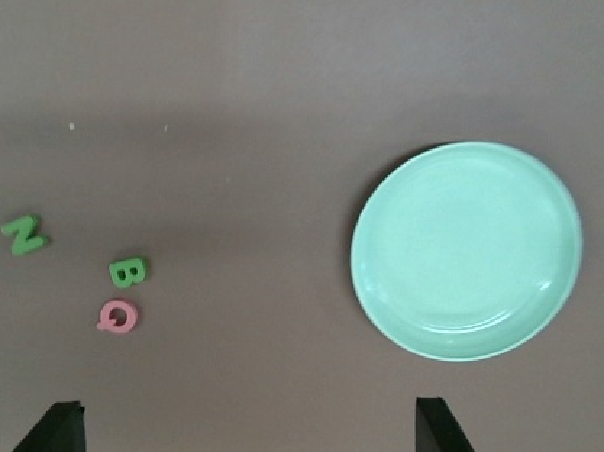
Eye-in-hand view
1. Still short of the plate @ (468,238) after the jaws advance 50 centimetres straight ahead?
No
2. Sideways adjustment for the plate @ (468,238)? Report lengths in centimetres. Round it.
right 18
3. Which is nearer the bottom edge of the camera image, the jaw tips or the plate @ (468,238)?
The jaw tips
